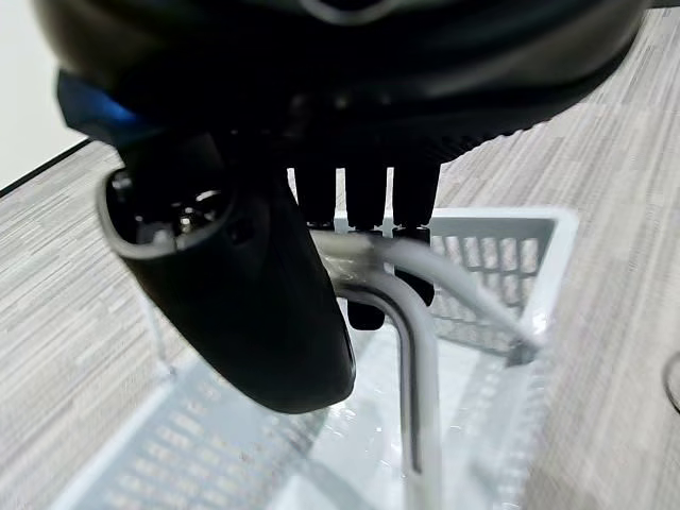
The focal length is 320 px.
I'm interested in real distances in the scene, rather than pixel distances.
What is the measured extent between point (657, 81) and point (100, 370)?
1.886 meters

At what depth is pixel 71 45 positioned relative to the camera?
0.140 feet

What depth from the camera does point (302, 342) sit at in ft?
0.237

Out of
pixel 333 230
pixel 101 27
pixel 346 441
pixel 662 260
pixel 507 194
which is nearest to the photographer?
pixel 101 27

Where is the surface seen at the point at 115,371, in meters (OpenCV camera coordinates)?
(-0.555, 0.262, 0.795)

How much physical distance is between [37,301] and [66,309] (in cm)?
16.7

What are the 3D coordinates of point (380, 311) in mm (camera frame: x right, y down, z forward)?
(15, 17, 115)

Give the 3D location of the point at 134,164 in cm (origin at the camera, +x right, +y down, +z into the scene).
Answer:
(-3.7, -1.9, 5.9)

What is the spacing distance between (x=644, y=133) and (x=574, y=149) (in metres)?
0.184

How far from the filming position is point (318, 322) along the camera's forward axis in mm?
74

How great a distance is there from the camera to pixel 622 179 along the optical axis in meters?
0.824

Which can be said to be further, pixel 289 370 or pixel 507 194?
pixel 507 194

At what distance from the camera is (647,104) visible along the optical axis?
97.7 centimetres

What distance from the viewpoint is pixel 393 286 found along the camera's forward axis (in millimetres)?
102

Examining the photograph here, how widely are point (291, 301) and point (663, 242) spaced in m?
0.911

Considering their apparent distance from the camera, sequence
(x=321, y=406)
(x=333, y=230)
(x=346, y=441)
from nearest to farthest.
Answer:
(x=321, y=406) < (x=333, y=230) < (x=346, y=441)

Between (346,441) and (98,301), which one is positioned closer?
(346,441)

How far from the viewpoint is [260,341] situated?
0.219ft

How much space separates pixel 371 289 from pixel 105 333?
1046mm

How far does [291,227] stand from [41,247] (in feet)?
5.662

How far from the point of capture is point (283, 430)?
336mm

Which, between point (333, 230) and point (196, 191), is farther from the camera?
point (333, 230)

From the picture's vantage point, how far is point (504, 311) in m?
0.184
